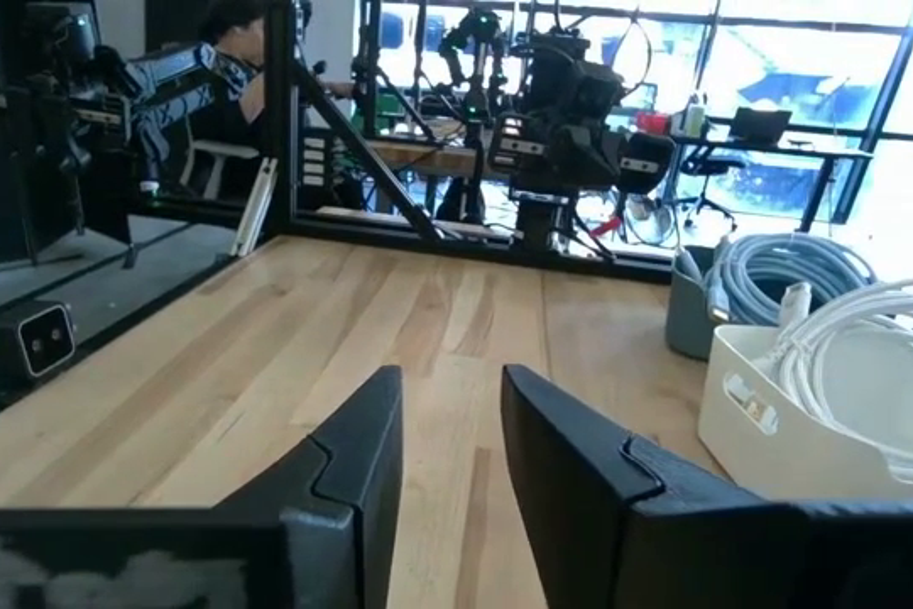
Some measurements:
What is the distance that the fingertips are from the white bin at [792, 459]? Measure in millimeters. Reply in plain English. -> Straight-line range from the fingertips to the white bin: 292 mm.
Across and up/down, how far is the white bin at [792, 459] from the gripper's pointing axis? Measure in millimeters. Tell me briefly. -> It's 204 mm to the right and 134 mm down.
